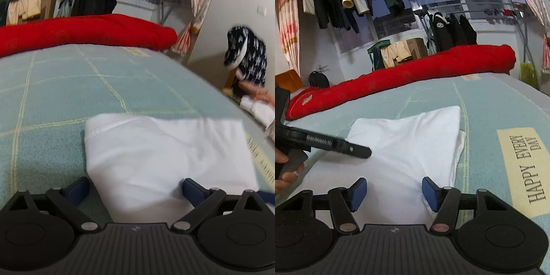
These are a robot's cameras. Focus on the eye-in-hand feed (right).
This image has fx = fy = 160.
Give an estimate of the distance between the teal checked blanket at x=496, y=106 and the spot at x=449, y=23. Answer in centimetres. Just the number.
156.2
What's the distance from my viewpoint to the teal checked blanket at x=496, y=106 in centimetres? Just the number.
31.3
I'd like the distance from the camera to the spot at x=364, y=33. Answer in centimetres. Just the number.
206.8
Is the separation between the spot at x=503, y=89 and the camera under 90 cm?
Yep
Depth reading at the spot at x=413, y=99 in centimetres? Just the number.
47.7
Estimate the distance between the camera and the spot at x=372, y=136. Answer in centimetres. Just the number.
25.0
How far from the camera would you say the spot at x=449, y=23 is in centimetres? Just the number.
133.6
